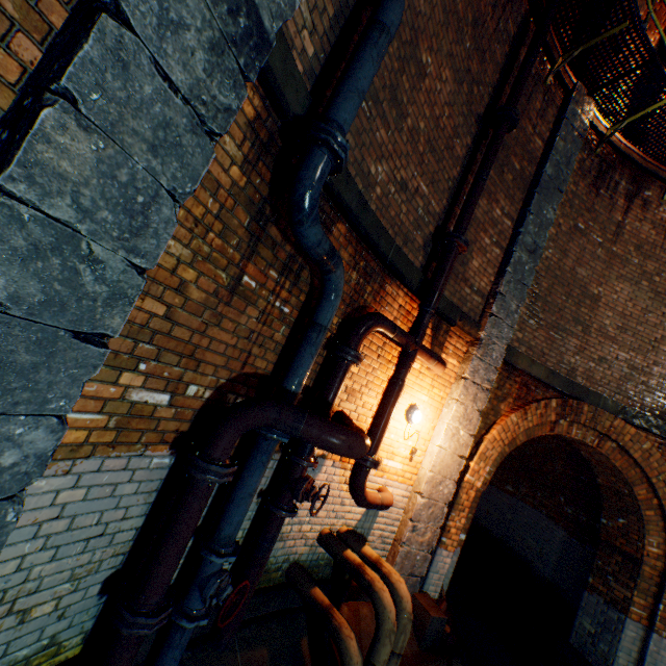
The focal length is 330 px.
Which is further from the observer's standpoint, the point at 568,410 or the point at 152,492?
the point at 568,410

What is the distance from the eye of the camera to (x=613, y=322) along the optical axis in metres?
6.53

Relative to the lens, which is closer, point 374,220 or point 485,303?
point 374,220

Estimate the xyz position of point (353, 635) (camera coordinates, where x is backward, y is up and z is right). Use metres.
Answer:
(-3.32, -3.01, 0.20)

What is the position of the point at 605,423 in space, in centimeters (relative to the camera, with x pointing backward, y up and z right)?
(-616, -167, 504)

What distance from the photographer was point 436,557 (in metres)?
5.32

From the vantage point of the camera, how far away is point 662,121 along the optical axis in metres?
6.06

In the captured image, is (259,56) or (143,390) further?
(143,390)

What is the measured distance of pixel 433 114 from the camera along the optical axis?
13.5 ft

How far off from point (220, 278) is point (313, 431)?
127 centimetres

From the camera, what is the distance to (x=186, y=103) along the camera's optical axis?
1558 mm

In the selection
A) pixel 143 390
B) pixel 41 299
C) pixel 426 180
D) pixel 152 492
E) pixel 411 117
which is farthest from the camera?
pixel 426 180

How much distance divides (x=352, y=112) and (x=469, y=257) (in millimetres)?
3638

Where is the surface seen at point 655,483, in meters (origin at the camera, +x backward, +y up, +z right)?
(-6.02, -2.72, 5.83)

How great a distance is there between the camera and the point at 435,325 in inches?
198

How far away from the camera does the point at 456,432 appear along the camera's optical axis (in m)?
5.24

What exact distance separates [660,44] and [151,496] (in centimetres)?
1144

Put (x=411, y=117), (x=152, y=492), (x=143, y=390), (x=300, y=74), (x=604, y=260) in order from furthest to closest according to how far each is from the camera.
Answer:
(x=604, y=260) → (x=411, y=117) → (x=152, y=492) → (x=300, y=74) → (x=143, y=390)

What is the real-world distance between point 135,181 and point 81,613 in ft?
9.18

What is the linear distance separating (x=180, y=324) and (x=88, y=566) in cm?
169

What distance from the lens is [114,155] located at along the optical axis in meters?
1.36

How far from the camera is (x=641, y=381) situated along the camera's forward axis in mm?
6434

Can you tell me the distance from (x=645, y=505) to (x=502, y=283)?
497cm
